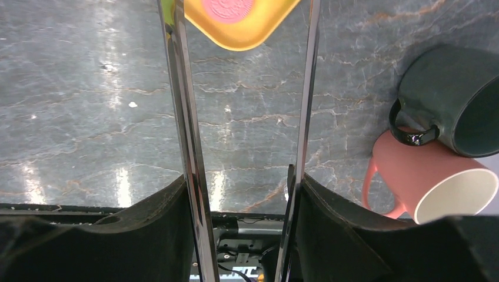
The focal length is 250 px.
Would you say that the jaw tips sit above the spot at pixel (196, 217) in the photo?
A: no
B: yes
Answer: B
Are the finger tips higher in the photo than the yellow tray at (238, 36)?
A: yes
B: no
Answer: B
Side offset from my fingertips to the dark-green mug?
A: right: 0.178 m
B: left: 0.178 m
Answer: A
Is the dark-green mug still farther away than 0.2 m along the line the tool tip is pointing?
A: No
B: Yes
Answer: A
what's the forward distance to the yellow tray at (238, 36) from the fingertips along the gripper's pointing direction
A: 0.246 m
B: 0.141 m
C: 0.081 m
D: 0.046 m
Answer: B
